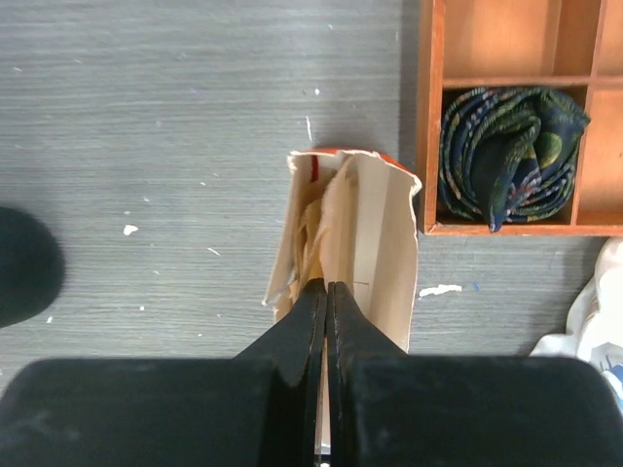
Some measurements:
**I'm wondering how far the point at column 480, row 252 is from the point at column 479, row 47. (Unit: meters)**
0.139 m

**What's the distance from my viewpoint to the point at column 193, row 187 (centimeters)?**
31.0 cm

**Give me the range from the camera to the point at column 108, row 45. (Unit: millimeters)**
293 mm

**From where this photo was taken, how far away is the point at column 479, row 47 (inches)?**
10.5 in

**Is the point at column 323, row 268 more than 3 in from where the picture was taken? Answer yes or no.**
Yes

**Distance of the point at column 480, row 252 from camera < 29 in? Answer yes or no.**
Yes

